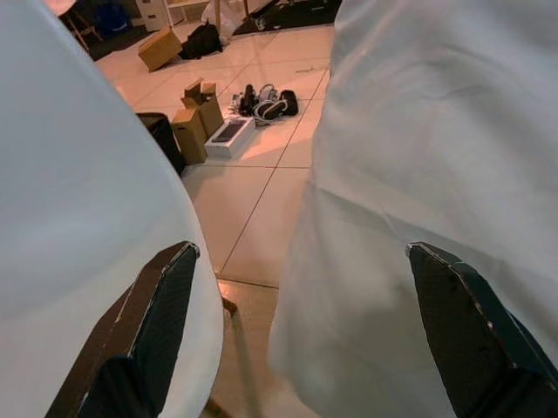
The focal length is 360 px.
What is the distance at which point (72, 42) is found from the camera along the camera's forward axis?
1.622 feet

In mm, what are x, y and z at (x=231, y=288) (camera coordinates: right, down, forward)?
(-126, 203, 892)

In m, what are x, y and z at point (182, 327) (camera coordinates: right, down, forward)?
(-0.027, 0.033, 0.097)

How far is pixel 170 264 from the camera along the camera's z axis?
0.091 meters

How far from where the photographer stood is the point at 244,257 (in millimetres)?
916

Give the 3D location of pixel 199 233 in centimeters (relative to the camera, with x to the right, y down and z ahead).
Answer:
(-12.0, 3.8, 51.9)

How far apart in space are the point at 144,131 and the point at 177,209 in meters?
0.135

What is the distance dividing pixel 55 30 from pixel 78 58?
41mm

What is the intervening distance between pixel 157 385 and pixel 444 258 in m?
0.077

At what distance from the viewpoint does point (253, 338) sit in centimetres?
83.1

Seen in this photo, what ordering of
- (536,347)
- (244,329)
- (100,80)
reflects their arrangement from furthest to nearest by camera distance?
1. (244,329)
2. (100,80)
3. (536,347)

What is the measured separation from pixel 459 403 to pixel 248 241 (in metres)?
0.860

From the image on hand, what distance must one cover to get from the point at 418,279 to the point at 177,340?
7.2 cm

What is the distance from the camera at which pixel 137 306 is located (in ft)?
0.251

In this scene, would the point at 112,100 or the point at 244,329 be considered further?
the point at 244,329

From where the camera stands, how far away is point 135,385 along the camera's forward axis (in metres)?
0.070

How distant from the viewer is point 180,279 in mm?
96

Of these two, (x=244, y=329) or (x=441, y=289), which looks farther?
(x=244, y=329)

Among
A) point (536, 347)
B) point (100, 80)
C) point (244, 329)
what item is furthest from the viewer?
point (244, 329)

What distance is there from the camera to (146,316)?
0.074 metres

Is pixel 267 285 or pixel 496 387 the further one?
pixel 267 285

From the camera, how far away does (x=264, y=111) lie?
3.881ft
